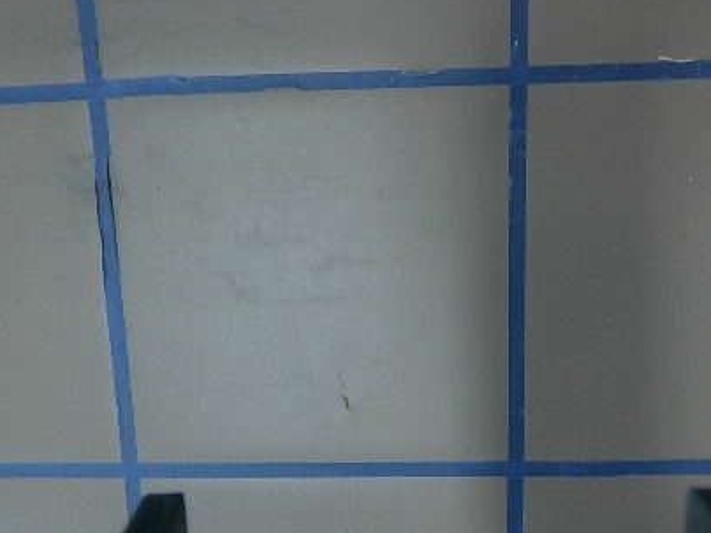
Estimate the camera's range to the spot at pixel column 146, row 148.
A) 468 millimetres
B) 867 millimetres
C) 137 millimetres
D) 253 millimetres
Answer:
A
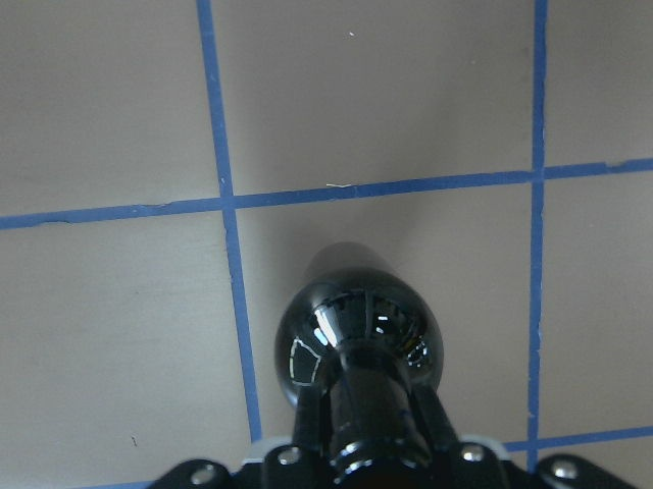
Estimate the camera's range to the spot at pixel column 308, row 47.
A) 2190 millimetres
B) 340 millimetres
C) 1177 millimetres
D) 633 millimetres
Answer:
B
